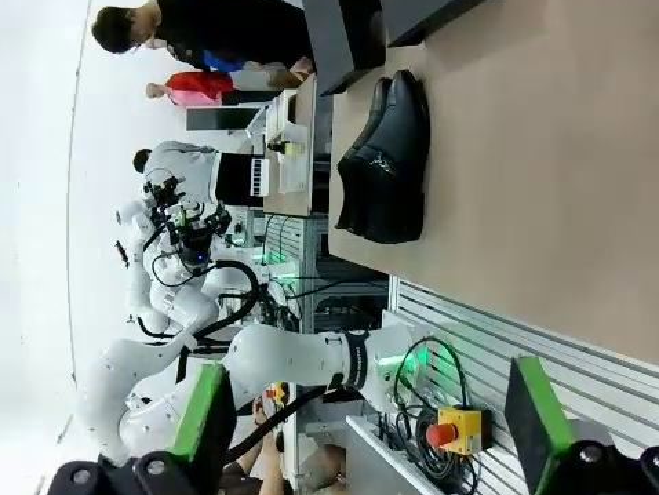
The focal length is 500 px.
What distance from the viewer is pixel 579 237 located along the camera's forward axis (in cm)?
43.1

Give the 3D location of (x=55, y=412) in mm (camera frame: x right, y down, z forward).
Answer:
(-2918, 1759, 4560)

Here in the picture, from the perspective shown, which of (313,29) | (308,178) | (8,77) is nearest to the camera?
(313,29)

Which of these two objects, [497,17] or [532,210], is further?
[497,17]

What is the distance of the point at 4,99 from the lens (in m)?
4.259

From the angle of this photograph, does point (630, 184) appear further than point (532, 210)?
No

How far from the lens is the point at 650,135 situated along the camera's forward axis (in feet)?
1.128

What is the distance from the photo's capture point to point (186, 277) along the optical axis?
1.204 metres

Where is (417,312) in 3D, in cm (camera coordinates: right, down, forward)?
(18.9, 14.1, 106.4)

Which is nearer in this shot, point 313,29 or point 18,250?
point 313,29

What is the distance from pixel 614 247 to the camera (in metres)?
0.388

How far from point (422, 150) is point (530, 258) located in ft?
0.935

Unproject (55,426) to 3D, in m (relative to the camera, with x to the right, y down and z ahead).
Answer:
(-2.893, 1.888, 4.483)

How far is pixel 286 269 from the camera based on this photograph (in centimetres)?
223.1

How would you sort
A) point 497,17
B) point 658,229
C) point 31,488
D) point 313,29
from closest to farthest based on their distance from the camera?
1. point 658,229
2. point 497,17
3. point 313,29
4. point 31,488

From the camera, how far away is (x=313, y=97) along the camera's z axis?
2.036m

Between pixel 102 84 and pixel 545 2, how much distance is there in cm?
506.9

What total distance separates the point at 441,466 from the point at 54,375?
4892 millimetres

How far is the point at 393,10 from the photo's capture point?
67.1 centimetres

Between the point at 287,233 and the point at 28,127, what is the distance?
364.0 centimetres

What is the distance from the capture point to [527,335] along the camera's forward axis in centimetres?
70.6

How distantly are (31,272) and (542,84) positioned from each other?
515.5 centimetres

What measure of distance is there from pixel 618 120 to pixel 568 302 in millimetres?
180
